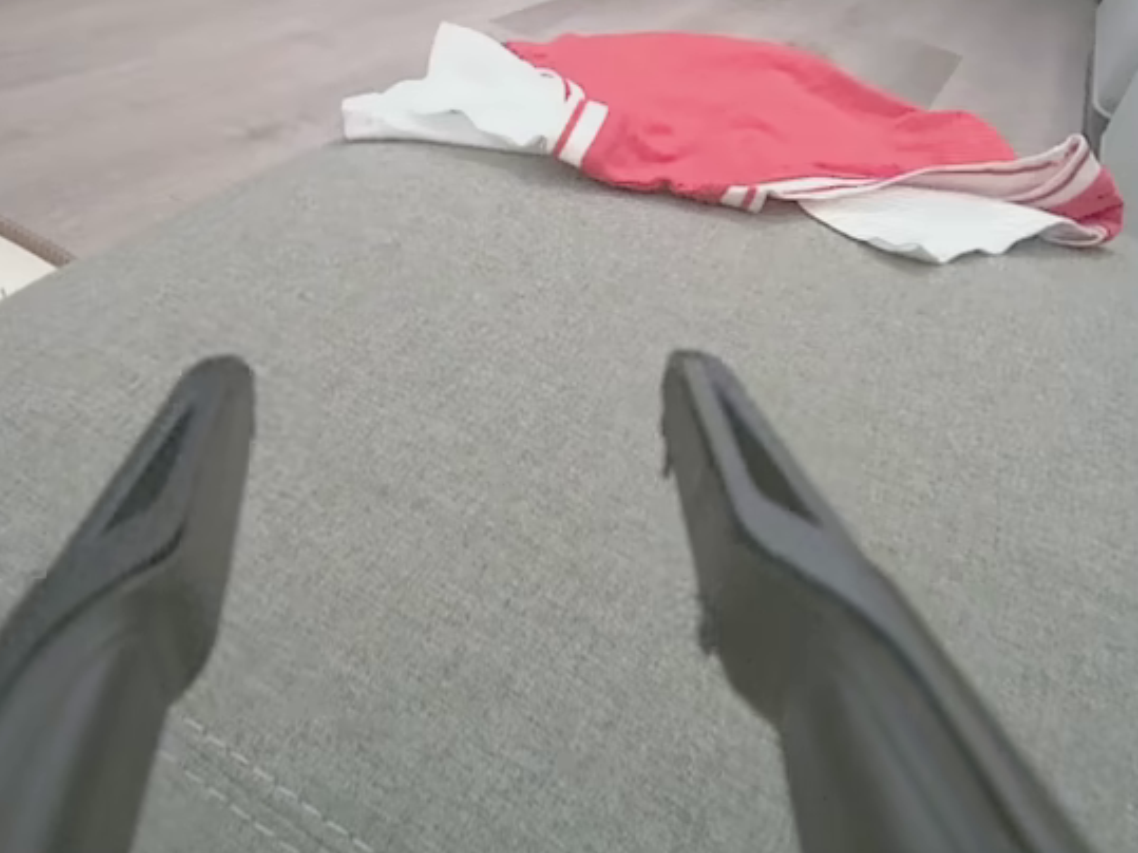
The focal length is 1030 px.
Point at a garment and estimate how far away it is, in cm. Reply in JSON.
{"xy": [710, 117], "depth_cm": 50.5}
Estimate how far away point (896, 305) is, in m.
0.370
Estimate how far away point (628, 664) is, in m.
0.235
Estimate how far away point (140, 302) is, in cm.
32.9
